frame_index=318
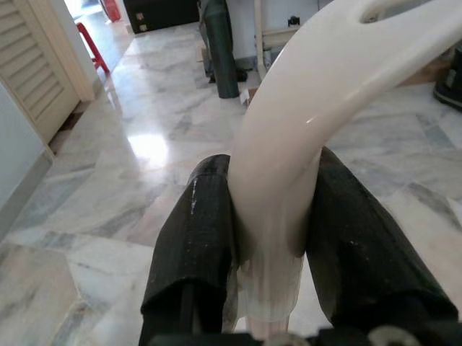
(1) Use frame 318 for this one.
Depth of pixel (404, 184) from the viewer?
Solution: 0.997 m
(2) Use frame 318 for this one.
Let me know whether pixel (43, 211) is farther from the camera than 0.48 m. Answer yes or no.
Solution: yes
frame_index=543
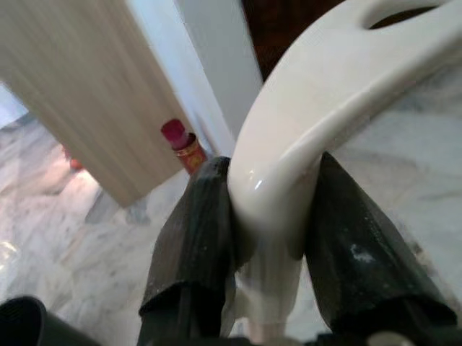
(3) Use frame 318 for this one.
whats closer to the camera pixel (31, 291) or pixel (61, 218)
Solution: pixel (31, 291)
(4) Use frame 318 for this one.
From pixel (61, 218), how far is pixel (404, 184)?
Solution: 1.267 m
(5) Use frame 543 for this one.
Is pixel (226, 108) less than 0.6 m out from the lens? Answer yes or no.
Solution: no
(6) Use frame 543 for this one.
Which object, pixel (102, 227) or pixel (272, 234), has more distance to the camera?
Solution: pixel (102, 227)
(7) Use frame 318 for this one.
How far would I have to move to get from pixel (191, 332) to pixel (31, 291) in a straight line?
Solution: 1.058 m
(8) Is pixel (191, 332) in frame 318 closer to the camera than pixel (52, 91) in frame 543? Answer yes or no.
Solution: yes
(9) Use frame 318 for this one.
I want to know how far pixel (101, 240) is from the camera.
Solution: 0.991 m
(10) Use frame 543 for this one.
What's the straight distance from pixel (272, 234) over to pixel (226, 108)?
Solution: 0.698 m
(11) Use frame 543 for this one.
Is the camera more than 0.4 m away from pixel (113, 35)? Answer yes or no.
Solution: yes
